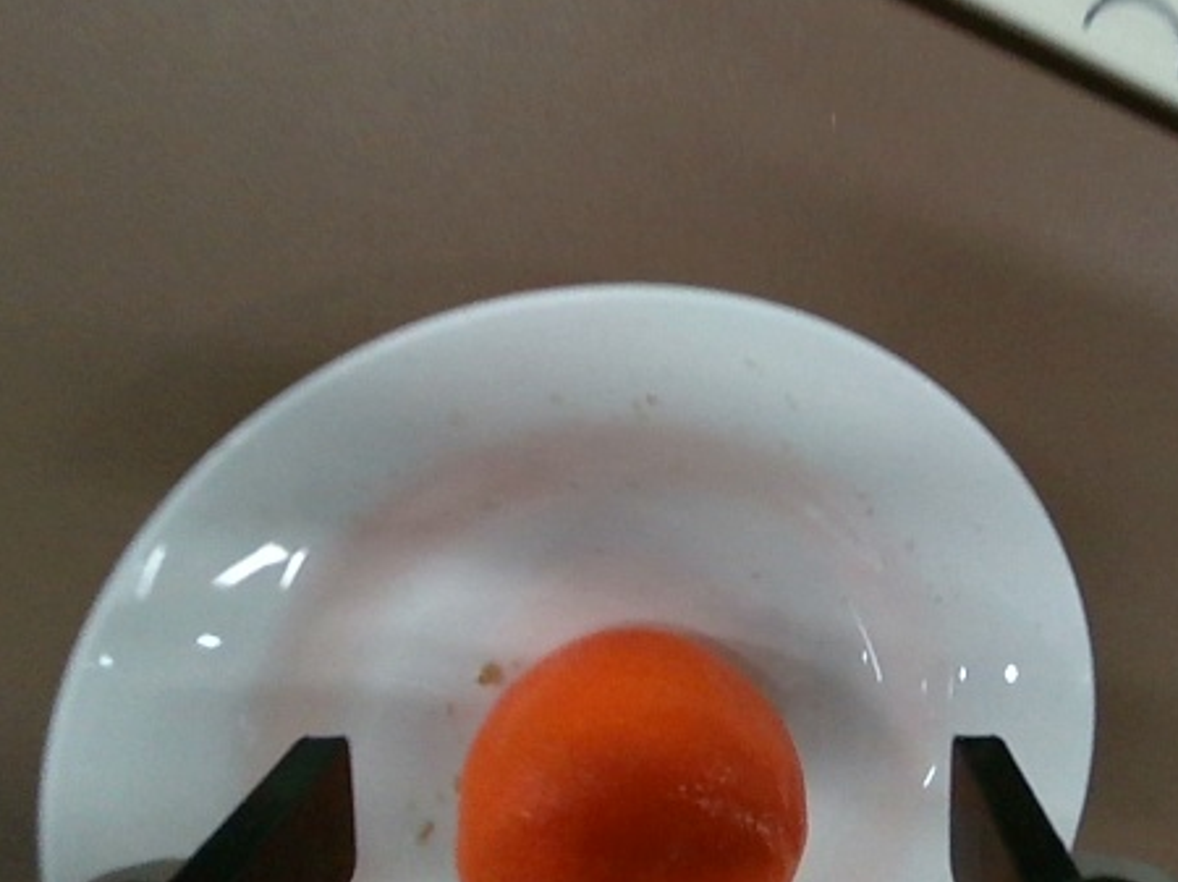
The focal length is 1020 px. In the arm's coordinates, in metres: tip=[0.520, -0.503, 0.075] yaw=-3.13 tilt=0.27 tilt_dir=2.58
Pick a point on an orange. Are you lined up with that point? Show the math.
Orange: pixel (632, 810)
Where the gripper would land: (601, 577)
Offset right in the picture ~ -0.002 m
Offset up in the picture ~ -0.023 m
Picture right, in the arm's axes = (cos(yaw), sin(yaw)) = (cos(-3.13), sin(-3.13)) = (-1.000, -0.012)
Picture up, in the arm's axes = (-sin(yaw), cos(yaw)) = (0.012, -1.000)
Move = offset right * picture right + offset up * picture up = -0.002 * (-1.000, -0.012) + (-0.023) * (0.012, -1.000) = (0.002, 0.023) m
Target = tip + move = (0.520, -0.503) + (0.002, 0.023) = (0.522, -0.480) m
Distance to move = sqrt(0.002**2 + 0.023**2) = 0.023 m
Lined up (within 0.02 m)? 0.023 >= 0.02, so no
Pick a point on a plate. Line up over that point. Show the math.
Plate: pixel (658, 417)
Where the gripper would land: (601, 577)
Offset right in the picture ~ 0.012 m
Offset up in the picture ~ 0.041 m
Picture right, in the arm's axes = (cos(yaw), sin(yaw)) = (cos(-3.13), sin(-3.13)) = (-1.000, -0.012)
Picture up, in the arm's axes = (-sin(yaw), cos(yaw)) = (0.012, -1.000)
Move = offset right * picture right + offset up * picture up = 0.012 * (-1.000, -0.012) + 0.041 * (0.012, -1.000) = (-0.012, -0.041) m
Target = tip + move = (0.520, -0.503) + (-0.012, -0.041) = (0.508, -0.544) m
Distance to move = sqrt((-0.012)**2 + (-0.041)**2) = 0.043 m
Lined up before moving (within 0.02 m)? 0.043 >= 0.02, so no
